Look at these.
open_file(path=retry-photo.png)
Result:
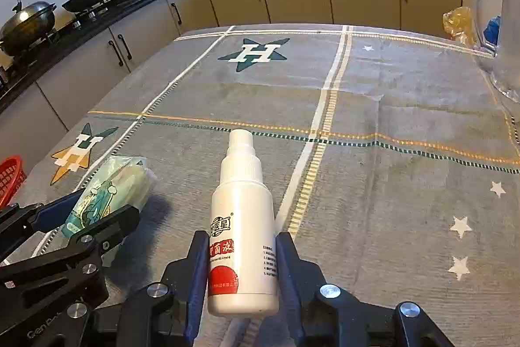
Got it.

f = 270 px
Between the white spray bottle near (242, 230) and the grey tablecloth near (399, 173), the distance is 13.5 centimeters.
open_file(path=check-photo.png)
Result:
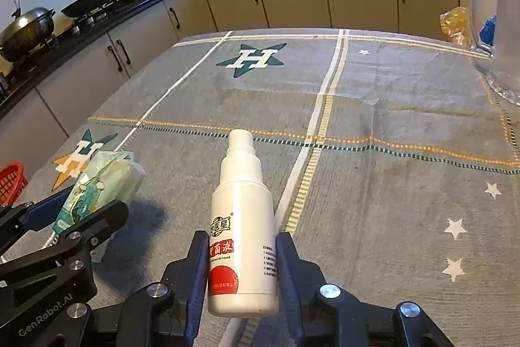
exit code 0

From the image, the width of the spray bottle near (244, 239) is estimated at 2.9 centimeters.
